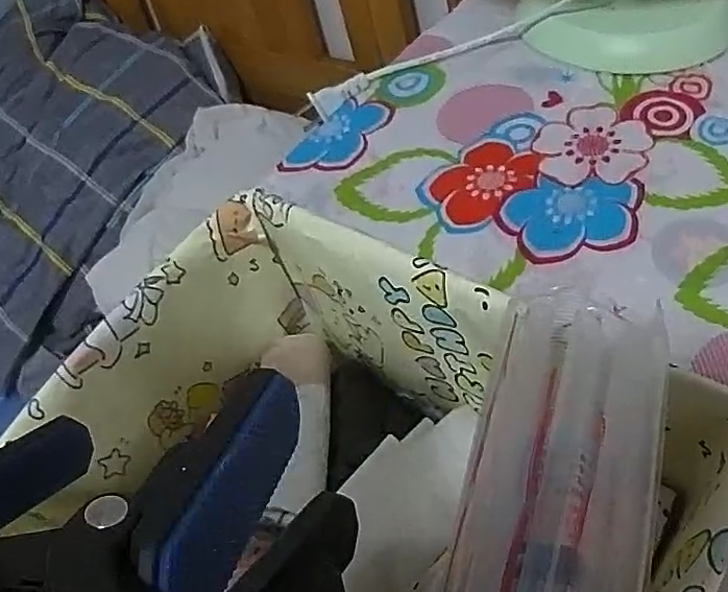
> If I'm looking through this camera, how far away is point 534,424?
Roughly 133 millimeters.
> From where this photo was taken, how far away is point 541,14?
Roughly 409 millimeters.
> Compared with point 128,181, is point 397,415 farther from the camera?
No.
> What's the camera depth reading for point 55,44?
Roughly 942 millimeters.
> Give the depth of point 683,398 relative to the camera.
Roughly 150 millimeters.
